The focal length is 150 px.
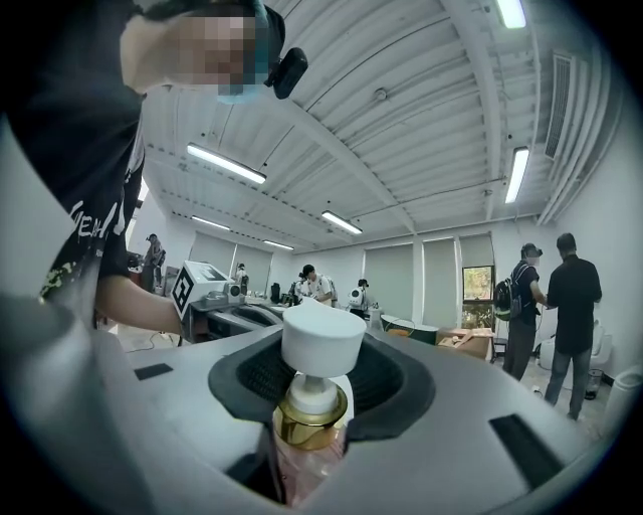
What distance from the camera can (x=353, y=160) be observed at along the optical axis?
186.4cm

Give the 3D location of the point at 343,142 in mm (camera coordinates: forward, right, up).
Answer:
(1718, 263, 1478)

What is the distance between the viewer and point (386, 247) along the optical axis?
4318mm

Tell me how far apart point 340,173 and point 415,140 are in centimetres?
122.4

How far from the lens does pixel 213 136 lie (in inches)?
62.85

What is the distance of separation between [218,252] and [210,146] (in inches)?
147.33

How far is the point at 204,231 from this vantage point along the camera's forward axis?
4.38 m

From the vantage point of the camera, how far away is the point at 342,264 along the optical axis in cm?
506.1

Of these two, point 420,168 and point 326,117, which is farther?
point 420,168

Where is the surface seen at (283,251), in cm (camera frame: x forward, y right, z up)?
(521.5, -137.0, 10.9)

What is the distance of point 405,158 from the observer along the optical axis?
176.5 cm

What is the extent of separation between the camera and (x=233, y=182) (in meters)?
2.67

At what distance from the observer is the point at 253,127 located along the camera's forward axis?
5.022 feet

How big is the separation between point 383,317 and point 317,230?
318.0 cm

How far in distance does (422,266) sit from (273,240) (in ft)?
15.27

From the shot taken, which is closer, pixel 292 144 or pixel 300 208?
pixel 292 144

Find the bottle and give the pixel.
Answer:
(316, 387)

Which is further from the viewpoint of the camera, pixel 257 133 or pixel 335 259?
pixel 335 259
